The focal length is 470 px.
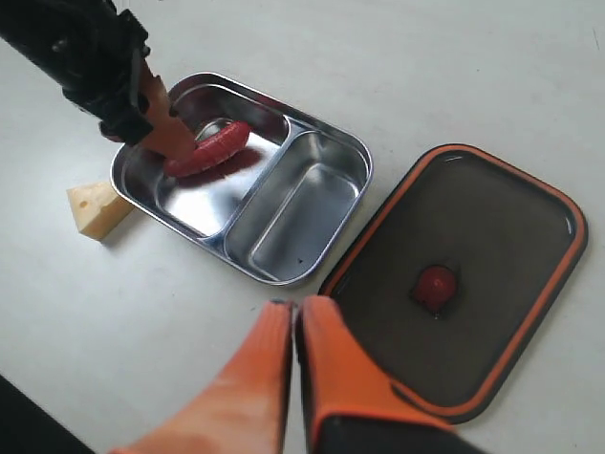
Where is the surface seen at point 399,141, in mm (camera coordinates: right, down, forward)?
(95, -84, 461)

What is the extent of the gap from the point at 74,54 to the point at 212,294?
23.0 cm

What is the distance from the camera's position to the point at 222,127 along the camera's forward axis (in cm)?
49.8

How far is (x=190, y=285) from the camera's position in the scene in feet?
1.447

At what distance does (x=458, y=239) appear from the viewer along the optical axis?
1.352ft

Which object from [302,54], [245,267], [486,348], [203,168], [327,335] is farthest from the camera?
[302,54]

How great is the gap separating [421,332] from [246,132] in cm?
24.7

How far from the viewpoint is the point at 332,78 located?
0.503 meters

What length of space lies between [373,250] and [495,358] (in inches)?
4.98

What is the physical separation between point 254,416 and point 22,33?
0.284m

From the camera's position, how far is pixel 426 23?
1.677ft

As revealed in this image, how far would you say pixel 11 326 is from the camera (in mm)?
455

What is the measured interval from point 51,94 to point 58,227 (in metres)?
0.182

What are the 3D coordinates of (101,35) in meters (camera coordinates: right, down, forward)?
(-0.128, -0.122, 0.299)

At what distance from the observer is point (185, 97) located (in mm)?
463

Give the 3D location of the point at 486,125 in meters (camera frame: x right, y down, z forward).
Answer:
(0.176, -0.097, 0.453)

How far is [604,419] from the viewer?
0.350 metres

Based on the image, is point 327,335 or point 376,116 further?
point 376,116

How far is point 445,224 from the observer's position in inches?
16.48

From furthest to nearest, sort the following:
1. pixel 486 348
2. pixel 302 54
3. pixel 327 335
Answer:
pixel 302 54 > pixel 486 348 > pixel 327 335

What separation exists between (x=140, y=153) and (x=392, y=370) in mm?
300

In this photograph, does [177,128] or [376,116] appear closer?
[177,128]

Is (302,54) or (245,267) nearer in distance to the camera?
(245,267)
